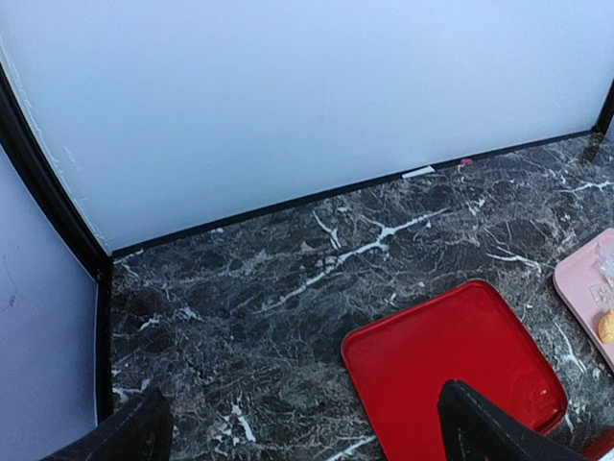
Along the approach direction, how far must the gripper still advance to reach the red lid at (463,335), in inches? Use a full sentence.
Along the gripper's pointing direction, the red lid at (463,335) lies ahead of the fingertips by 6.5 in.
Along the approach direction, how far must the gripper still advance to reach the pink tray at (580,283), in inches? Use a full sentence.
Along the gripper's pointing direction, the pink tray at (580,283) lies ahead of the fingertips by 7.7 in.
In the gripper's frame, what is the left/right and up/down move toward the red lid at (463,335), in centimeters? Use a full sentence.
To line the gripper up with the red lid at (463,335) in its own frame, it should move 16.5 cm right and 12.9 cm down.
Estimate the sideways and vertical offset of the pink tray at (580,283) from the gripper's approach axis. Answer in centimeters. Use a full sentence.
Aligning the claw with the pink tray at (580,283) in the gripper frame takes 35.9 cm right and 10.0 cm down.
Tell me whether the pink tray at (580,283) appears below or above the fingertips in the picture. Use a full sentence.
The pink tray at (580,283) appears above the fingertips in the picture.
